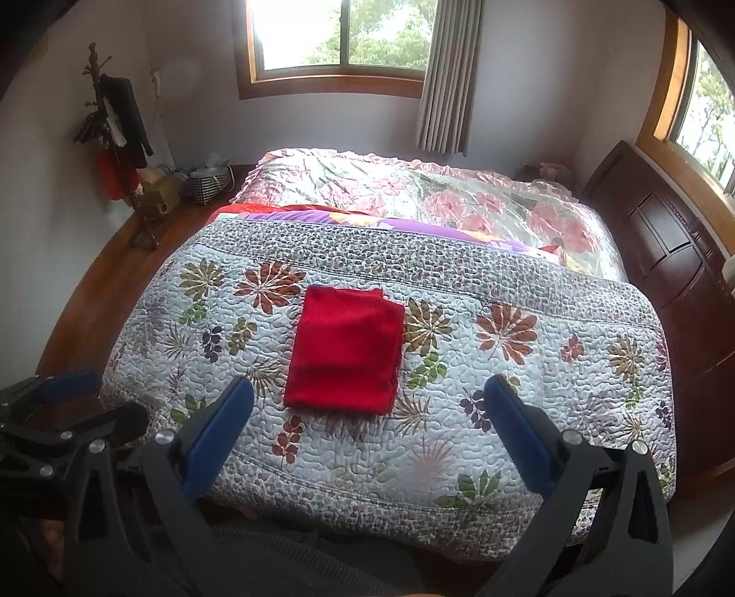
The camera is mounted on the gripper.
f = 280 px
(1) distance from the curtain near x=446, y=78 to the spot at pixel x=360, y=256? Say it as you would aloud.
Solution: One hundred forty-nine centimetres
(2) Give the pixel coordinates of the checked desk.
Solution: No checked desk in view
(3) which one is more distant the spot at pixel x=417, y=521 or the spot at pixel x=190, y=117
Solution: The spot at pixel x=190, y=117
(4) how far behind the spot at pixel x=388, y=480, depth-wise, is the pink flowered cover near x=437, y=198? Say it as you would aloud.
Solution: Eighty-two centimetres
